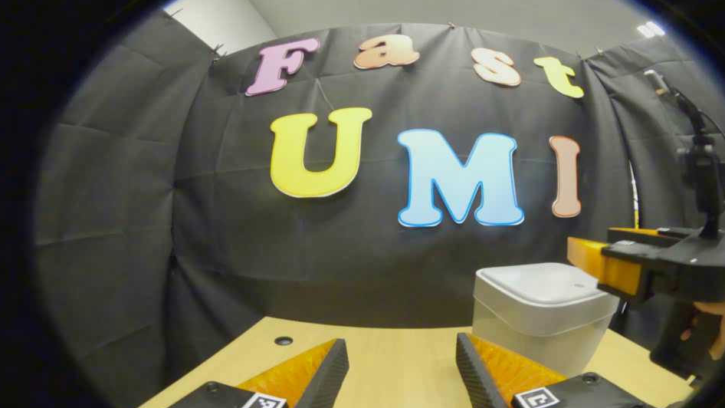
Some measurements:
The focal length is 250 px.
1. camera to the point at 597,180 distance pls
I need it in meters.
around 0.633 m
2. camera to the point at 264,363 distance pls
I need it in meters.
around 0.473 m
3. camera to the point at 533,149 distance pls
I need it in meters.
around 0.679 m
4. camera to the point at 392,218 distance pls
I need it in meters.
around 0.731 m
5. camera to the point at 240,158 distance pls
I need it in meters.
around 0.820 m
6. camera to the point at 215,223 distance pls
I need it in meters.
around 0.810 m
